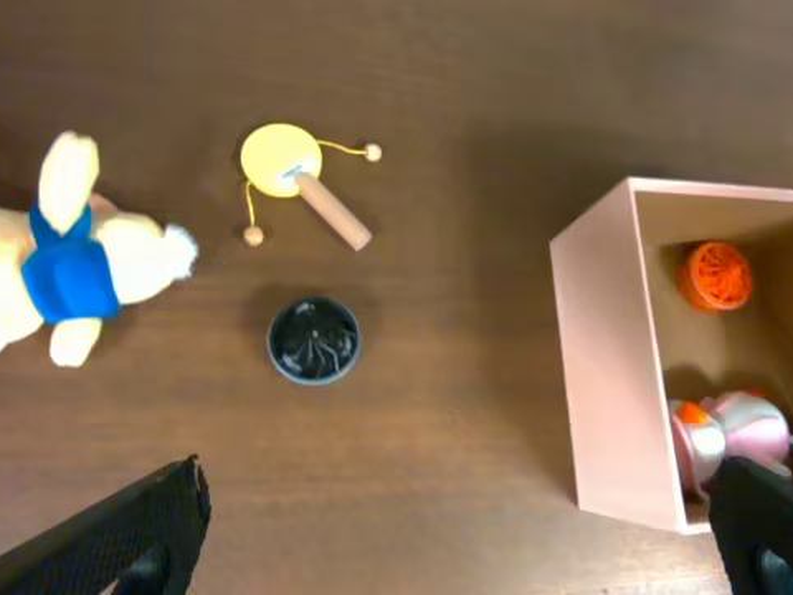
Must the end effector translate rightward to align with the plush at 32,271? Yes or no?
No
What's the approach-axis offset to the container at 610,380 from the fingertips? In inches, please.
About 7.5 in
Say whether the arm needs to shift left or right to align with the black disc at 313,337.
Left
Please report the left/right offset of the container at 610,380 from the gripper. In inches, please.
Right 3.4 in
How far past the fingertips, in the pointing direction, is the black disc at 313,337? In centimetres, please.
About 19.5 cm
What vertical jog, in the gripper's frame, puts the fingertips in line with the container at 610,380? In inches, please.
Down 4.3 in
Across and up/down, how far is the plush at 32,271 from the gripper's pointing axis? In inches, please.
Left 8.0 in and down 1.0 in
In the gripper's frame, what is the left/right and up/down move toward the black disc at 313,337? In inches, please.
Left 3.4 in and down 3.3 in
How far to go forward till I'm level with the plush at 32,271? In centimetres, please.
About 15.9 cm
